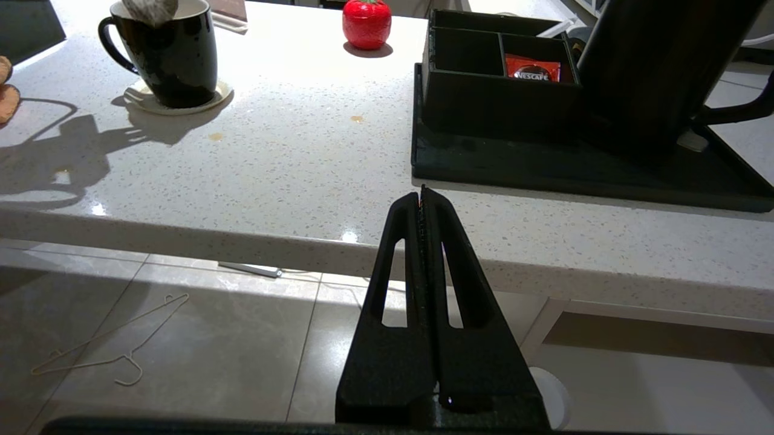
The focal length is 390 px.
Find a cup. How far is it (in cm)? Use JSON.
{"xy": [173, 53], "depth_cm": 38.4}
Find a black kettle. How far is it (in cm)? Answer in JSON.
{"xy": [662, 46], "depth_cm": 35.9}
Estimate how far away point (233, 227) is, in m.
0.309
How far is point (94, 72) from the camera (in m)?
0.479
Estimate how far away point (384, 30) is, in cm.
57.6
